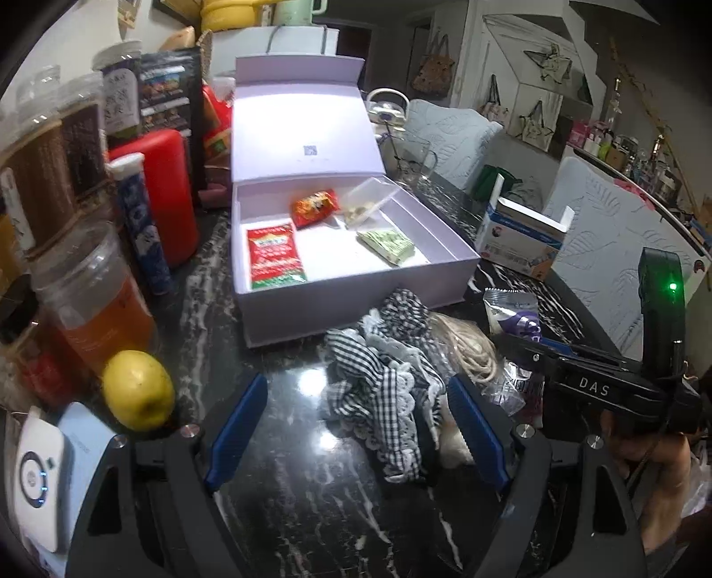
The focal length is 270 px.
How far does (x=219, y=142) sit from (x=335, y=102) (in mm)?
204

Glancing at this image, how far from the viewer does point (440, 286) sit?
9.79 inches

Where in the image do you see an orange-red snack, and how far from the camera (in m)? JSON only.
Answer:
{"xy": [314, 207], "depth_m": 0.337}

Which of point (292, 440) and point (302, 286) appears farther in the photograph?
point (302, 286)

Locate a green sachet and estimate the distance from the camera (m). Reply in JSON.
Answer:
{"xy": [387, 242], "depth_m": 0.322}

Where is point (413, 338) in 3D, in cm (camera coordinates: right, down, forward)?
(4.0, 2.5, 18.0)

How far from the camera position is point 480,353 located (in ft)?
0.585

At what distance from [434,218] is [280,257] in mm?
181

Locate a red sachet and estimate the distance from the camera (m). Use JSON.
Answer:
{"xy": [275, 256], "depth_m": 0.279}

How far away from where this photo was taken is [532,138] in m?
1.758

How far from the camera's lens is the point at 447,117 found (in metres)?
0.689

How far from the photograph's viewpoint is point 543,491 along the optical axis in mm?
43

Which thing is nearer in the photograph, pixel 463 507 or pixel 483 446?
pixel 483 446

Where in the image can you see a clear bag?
[370, 202]

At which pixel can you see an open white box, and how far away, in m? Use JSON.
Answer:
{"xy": [356, 285], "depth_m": 0.207}

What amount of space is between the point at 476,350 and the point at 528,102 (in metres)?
2.676

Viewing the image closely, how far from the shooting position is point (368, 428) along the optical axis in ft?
0.498

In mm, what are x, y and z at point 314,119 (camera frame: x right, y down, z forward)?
(-62, -283, 355)

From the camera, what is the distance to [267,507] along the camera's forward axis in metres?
0.126

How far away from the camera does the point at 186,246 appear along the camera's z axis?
27.0cm

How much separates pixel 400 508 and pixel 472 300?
0.746 feet

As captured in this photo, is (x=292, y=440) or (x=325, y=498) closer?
(x=325, y=498)

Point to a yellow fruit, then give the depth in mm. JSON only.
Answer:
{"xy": [138, 389], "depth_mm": 121}
